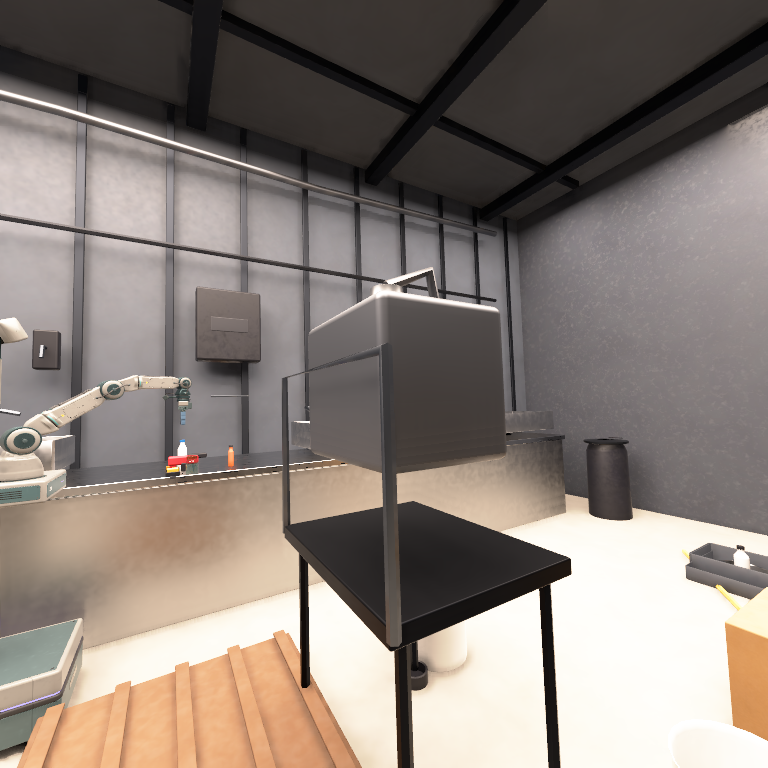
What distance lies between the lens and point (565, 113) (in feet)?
11.433

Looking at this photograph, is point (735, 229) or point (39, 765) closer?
point (39, 765)

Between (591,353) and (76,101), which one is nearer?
(76,101)

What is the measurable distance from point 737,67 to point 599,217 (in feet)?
5.446

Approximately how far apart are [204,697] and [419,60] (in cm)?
415.3

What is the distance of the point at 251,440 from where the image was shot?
339.3 centimetres

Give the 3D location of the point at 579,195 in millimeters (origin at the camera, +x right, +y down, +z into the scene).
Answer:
(2492, -2403, 4670)

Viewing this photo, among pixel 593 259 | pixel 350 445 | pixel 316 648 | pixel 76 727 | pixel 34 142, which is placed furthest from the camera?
pixel 593 259

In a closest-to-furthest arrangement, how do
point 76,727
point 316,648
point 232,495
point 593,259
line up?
point 76,727 < point 316,648 < point 232,495 < point 593,259

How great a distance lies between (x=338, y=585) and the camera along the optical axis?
0.978 m

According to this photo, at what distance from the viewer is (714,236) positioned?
11.520 ft

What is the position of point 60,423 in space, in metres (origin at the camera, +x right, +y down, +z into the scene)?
(-1.436, 0.175, 1.627)

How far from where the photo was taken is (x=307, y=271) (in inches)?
146.71

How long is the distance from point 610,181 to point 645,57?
154.0 centimetres

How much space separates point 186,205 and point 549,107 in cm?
343.9

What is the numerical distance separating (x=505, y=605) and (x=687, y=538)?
2130 millimetres

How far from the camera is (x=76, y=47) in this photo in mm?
2723

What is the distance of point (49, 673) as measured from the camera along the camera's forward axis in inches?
54.83

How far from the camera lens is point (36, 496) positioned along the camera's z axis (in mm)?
1465

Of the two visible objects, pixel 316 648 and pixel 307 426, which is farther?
pixel 307 426

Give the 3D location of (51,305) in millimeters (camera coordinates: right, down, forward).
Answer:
(-2485, -587, 2738)

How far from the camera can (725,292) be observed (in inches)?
135.43

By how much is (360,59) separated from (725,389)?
4.309 m
